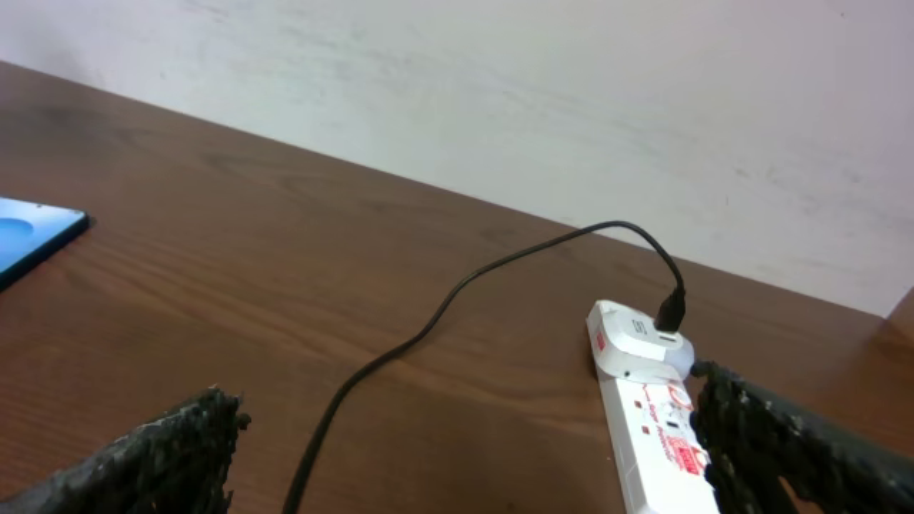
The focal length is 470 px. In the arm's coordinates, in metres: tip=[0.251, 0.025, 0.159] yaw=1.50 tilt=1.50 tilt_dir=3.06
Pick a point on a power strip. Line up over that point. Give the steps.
Power strip: pixel (661, 457)
Where the gripper would land: below the picture
Error right in the picture ≈ 0.166 m
Error up in the picture ≈ 0.126 m
Picture right, in the arm's axes = (cos(yaw), sin(yaw)) = (cos(1.50), sin(1.50)) = (0.071, 0.997)
Picture up, in the arm's axes = (-sin(yaw), cos(yaw)) = (-0.997, 0.071)
Move = error right × picture right + error up × picture up = 0.166 × (0.071, 0.997) + 0.126 × (-0.997, 0.071) = (-0.114, 0.174) m
New position = tip + move = (0.251, 0.025) + (-0.114, 0.174) = (0.137, 0.199) m
Distance to move = √((-0.114)² + 0.174²) = 0.208 m
Lined up before the move (within 0.02 m)? 0.208 ≥ 0.02, so no
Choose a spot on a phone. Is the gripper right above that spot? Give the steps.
Phone: pixel (39, 227)
Where the gripper would land: below the picture
Error right in the picture ≈ -0.290 m
Error up in the picture ≈ 0.246 m
Picture right, in the arm's axes = (cos(yaw), sin(yaw)) = (cos(1.50), sin(1.50)) = (0.071, 0.997)
Picture up, in the arm's axes = (-sin(yaw), cos(yaw)) = (-0.997, 0.071)
Move = error right × picture right + error up × picture up = -0.290 × (0.071, 0.997) + 0.246 × (-0.997, 0.071) = (-0.266, -0.272) m
New position = tip + move = (0.251, 0.025) + (-0.266, -0.272) = (-0.015, -0.247) m
Distance to move = √((-0.266)² + (-0.272)²) = 0.380 m
Lined up (within 0.02 m)? 0.380 ≥ 0.02, so no
